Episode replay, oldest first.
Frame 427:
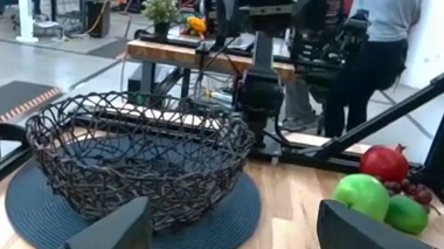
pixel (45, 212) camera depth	1.6ft
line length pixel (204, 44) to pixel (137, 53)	1.0ft
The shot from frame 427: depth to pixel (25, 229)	1.5ft
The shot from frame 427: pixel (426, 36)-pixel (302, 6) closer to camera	pixel (302, 6)
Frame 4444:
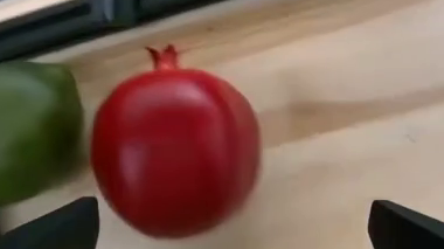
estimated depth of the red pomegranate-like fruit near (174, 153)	0.5ft
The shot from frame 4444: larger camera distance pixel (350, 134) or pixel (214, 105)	pixel (350, 134)
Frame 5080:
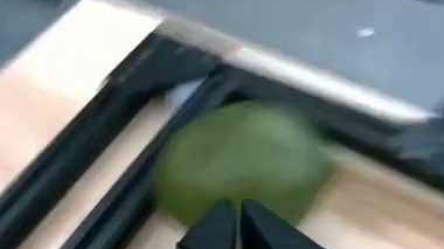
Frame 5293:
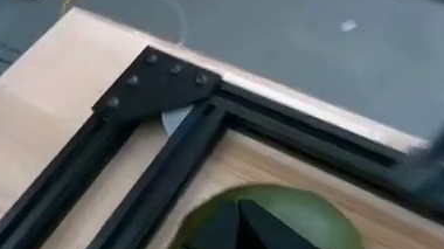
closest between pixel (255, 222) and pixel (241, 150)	pixel (255, 222)
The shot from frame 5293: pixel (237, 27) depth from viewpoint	5.1ft
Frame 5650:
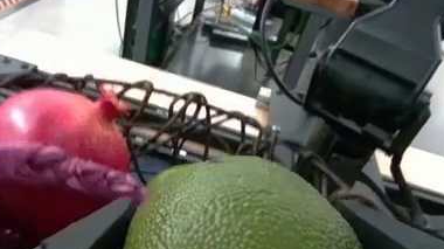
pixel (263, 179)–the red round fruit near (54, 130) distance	0.4ft
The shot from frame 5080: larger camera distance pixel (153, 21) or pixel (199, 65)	pixel (153, 21)
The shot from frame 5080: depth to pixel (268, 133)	0.6ft
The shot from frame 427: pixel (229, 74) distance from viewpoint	5.8ft
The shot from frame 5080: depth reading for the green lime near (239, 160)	0.6ft
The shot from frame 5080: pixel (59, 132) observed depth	0.8ft
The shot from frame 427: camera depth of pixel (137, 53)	5.7ft
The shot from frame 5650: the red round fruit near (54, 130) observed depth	0.6ft
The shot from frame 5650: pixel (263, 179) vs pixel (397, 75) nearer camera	pixel (263, 179)
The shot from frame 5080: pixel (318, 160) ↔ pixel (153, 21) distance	0.6ft
